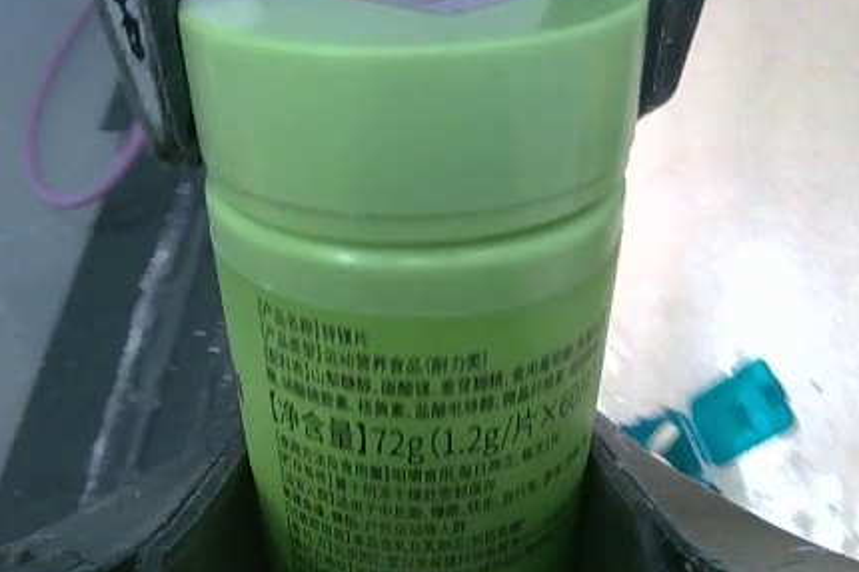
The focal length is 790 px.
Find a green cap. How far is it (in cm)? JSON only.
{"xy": [394, 95], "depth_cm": 6.2}
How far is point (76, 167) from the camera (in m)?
0.434
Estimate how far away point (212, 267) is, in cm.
39.1
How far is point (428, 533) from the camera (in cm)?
9.2
